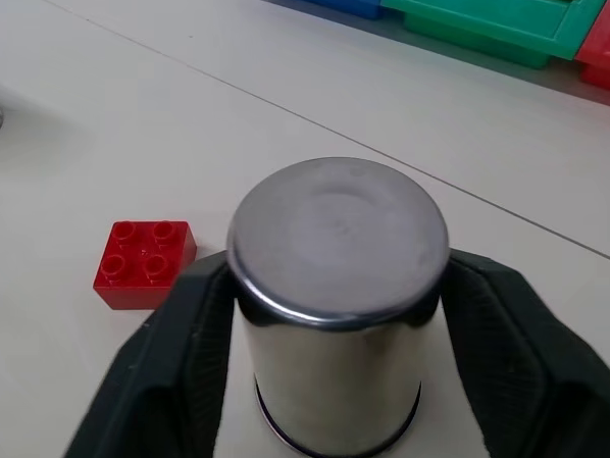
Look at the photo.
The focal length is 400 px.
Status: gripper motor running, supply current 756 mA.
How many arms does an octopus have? An octopus has eight arms.
is the camera less than 10 cm away from pixel (332, 243)
Write 1 for yes and 0 for no. 1
I'd like the distance from the camera to the cup @ (338, 307). The cup @ (338, 307) sits about 7.5 cm away.
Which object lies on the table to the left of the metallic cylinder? A red toy brick lies to the left of the metallic cylinder.
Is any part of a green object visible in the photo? Yes, it is.
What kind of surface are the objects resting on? A white, flat tabletop.
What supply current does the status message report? 756 mA.
Which one is more distant from the lens: pixel (529, 38) or pixel (331, 250)? That's pixel (529, 38).
